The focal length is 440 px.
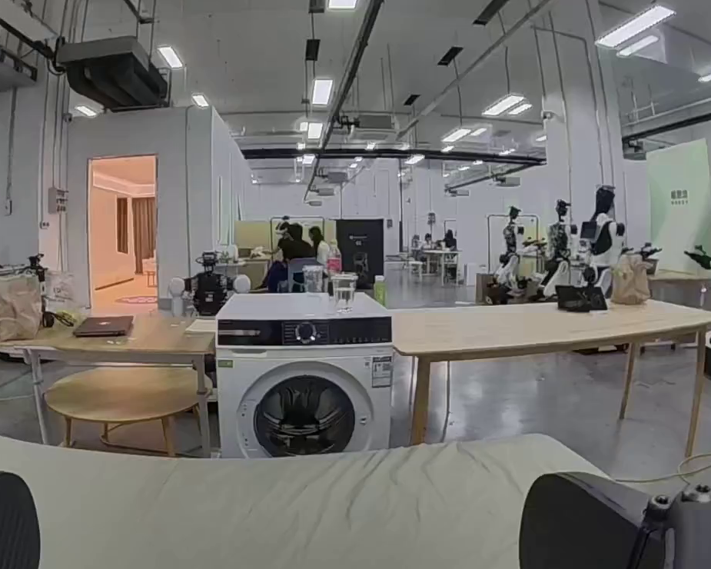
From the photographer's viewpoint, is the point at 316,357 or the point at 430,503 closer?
the point at 430,503

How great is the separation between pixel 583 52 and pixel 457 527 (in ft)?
23.84

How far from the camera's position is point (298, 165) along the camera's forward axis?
27.384 ft

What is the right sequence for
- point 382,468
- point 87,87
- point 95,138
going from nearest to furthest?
point 382,468, point 87,87, point 95,138

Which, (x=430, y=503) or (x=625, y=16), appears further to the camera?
(x=625, y=16)

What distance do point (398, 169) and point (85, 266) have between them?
6.04 meters

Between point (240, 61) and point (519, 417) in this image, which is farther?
point (240, 61)

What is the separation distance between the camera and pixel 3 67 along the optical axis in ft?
12.26

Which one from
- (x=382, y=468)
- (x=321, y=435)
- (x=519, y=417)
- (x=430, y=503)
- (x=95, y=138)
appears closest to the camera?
(x=430, y=503)

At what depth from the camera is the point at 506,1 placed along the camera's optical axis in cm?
637.9

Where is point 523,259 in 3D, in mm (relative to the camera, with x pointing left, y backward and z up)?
(-2594, -6453, 357)

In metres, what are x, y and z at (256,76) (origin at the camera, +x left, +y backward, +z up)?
(1.999, -8.443, 4.443)

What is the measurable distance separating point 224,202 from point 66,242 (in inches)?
105.12

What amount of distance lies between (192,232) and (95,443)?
4478mm

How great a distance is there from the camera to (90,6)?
5.31 metres

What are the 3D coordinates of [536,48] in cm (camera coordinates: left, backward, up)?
(-317.6, -631.2, 382.6)

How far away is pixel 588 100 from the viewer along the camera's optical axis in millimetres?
5799

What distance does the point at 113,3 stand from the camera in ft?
17.93

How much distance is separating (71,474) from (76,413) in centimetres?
76.4

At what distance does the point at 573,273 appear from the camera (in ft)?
16.46

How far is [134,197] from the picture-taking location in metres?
6.27

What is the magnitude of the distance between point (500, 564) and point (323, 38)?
29.673 ft

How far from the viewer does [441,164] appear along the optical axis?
8.45m
